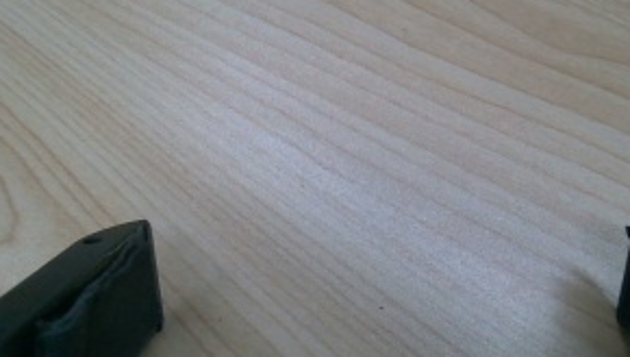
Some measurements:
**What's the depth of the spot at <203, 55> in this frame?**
13.2 centimetres.

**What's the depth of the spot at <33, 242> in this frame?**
10.8 centimetres.

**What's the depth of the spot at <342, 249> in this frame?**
10.3 centimetres.

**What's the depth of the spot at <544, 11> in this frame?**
13.3 centimetres.

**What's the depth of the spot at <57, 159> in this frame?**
11.8 centimetres.

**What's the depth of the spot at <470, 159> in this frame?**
11.1 centimetres.

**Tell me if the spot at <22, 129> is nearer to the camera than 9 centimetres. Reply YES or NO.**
NO.

